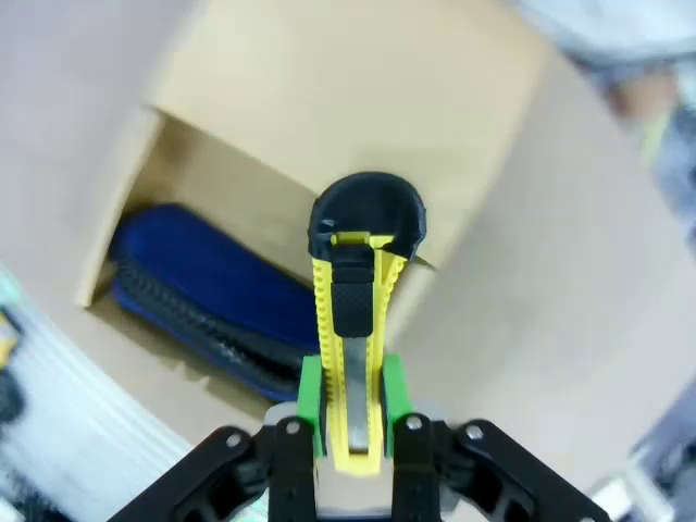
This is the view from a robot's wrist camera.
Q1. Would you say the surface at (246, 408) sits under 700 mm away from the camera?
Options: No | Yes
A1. Yes

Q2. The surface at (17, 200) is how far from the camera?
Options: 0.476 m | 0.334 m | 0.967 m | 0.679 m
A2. 0.334 m

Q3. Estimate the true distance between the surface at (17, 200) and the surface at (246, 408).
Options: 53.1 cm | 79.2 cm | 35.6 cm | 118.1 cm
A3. 35.6 cm

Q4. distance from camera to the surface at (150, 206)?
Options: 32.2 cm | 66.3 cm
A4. 32.2 cm

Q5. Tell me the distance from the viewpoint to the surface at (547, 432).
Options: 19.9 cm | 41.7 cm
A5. 41.7 cm

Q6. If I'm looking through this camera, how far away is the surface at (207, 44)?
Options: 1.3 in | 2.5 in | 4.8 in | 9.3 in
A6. 9.3 in

